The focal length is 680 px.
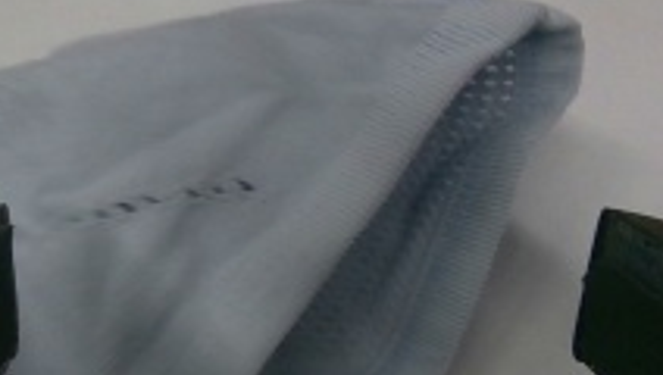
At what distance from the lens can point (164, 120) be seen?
170mm

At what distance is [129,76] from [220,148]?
1.50 inches

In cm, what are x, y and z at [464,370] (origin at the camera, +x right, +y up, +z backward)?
(2.9, -4.1, -15.7)

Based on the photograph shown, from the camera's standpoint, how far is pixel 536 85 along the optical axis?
168mm

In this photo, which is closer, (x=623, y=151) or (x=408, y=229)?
(x=408, y=229)

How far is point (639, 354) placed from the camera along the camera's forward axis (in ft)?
0.289

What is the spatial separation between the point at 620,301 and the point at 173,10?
0.561 feet

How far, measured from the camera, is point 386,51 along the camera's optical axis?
17.1cm

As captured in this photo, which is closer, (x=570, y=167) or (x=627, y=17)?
(x=570, y=167)

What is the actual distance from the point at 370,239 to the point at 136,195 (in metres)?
0.056

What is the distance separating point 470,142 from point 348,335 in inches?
2.15

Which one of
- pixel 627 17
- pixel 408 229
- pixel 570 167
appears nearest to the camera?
pixel 408 229

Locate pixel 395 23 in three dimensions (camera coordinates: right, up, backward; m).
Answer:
(0.015, 0.041, -0.175)

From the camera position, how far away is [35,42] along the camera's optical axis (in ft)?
0.700

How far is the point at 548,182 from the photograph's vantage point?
0.606 feet

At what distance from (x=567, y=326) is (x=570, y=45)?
64mm

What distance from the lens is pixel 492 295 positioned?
0.549 ft

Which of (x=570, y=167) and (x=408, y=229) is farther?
(x=570, y=167)

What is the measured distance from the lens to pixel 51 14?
220mm

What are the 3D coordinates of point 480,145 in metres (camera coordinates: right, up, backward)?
(0.034, 0.010, -0.168)

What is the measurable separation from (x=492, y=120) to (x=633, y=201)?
0.044 metres

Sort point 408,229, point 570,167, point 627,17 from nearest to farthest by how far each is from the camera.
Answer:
point 408,229 → point 570,167 → point 627,17

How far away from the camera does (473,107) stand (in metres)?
0.168
